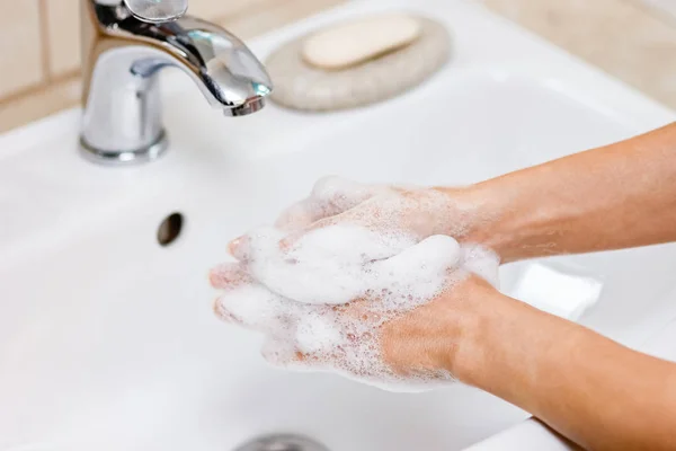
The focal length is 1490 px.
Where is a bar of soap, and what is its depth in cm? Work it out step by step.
Location: (359, 41)
Endpoints: (303, 55), (419, 24)
Apparent size = sqrt((419 - 303)^2 + (55 - 24)^2) = 120 px
Actual size ≈ 8.3 cm
Distance from the camera = focal length * actual size / apparent size = 1490 * 8.3 / 120 = 103.1 cm
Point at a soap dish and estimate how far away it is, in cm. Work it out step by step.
Location: (356, 77)
Endpoints: (273, 90), (448, 54)
Apparent size = sqrt((448 - 273)^2 + (90 - 54)^2) = 179 px
Actual size ≈ 12.2 cm
Distance from the camera = focal length * actual size / apparent size = 1490 * 12.2 / 179 = 101.6 cm
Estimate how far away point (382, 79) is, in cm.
101.6
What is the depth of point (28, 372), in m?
0.901
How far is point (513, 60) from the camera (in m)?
1.065
